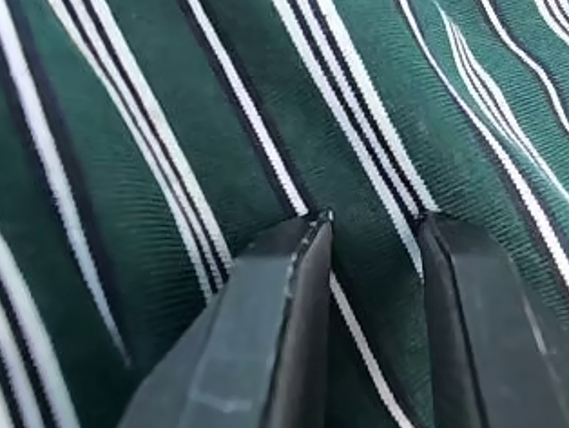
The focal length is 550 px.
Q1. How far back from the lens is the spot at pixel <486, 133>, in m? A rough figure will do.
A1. ~0.11 m

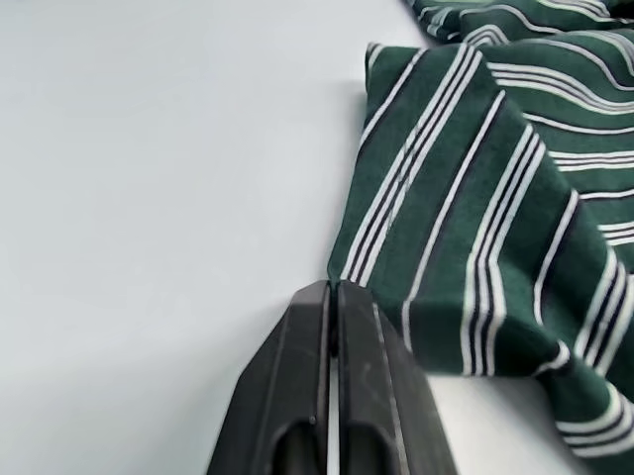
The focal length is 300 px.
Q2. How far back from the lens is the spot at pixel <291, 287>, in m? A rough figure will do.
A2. ~0.11 m

